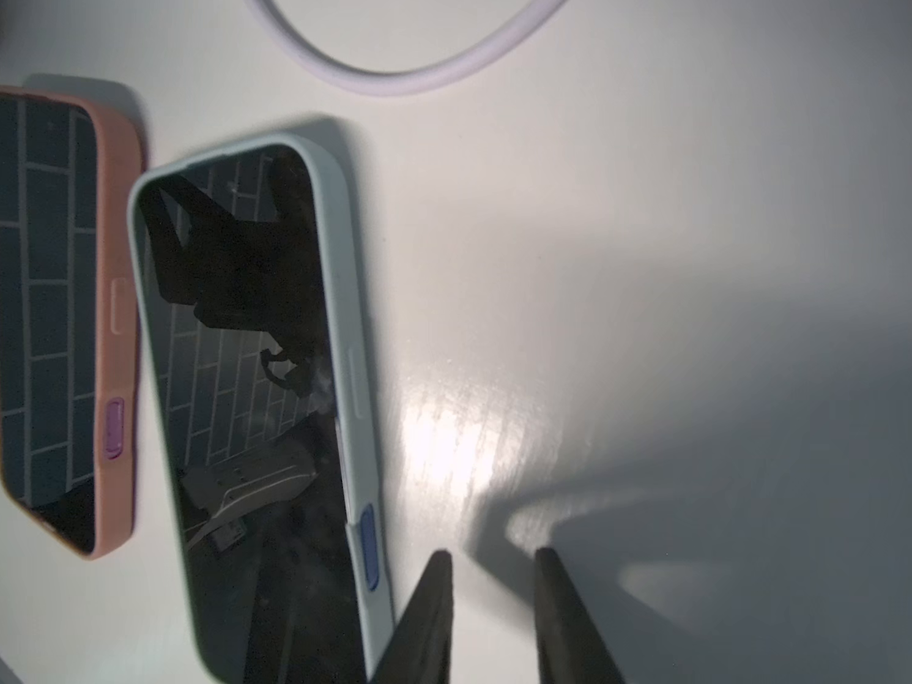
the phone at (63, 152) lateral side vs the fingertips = Left
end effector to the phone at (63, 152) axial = 3.0 inches
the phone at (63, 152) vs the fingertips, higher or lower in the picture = Higher
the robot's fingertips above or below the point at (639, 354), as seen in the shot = Below
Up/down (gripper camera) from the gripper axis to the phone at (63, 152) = Up
